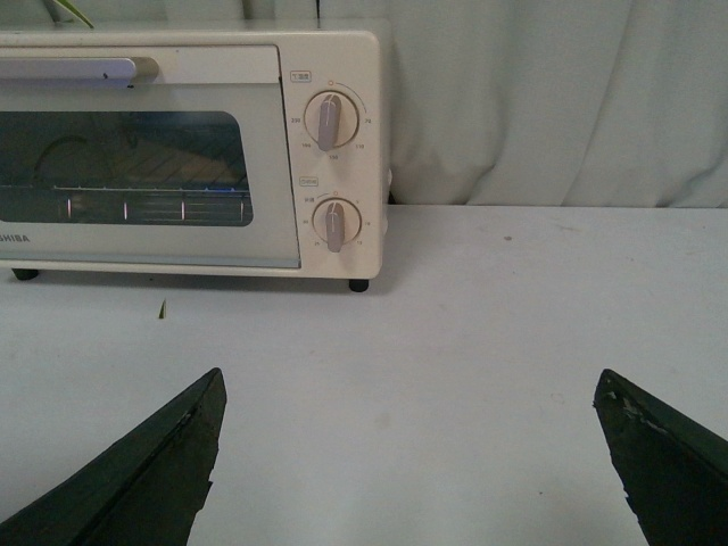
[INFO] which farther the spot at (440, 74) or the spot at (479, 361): the spot at (440, 74)
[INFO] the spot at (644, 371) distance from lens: 32 cm
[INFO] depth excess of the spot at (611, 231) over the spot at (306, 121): 21 cm
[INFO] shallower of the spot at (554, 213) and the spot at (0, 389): the spot at (0, 389)
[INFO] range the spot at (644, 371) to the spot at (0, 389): 45 cm
